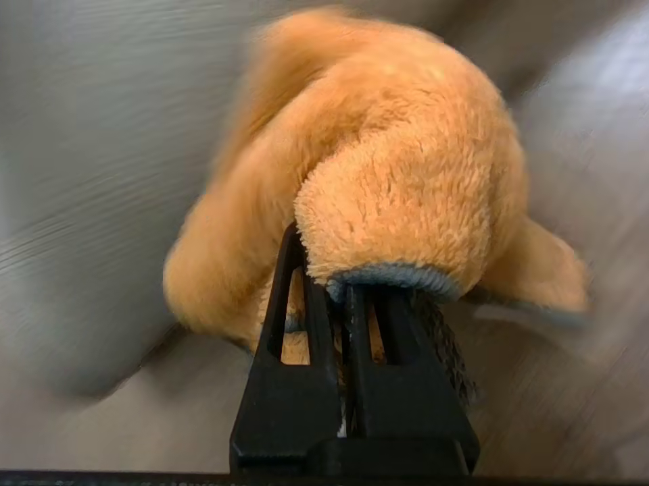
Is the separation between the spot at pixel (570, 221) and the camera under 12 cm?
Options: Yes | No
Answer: No
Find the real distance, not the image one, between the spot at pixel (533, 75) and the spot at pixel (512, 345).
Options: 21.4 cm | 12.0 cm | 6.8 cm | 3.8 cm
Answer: 12.0 cm
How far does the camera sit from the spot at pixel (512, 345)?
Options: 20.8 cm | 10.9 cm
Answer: 20.8 cm
